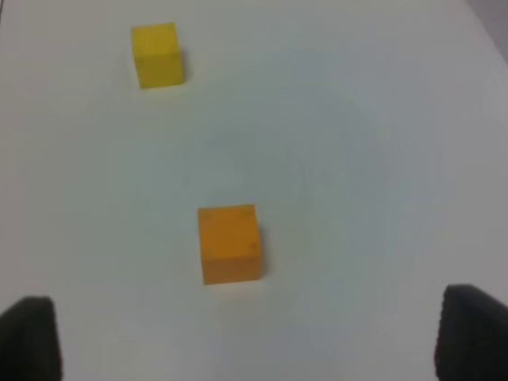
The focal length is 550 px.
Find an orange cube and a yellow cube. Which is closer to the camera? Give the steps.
Orange cube: at (229, 243), depth ~ 35.9 cm
Yellow cube: at (157, 53), depth ~ 46.8 cm
Comparison: 35.9 < 46.8
Answer: orange cube
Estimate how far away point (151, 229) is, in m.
0.406
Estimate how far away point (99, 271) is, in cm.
38.5
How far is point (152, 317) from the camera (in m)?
0.365
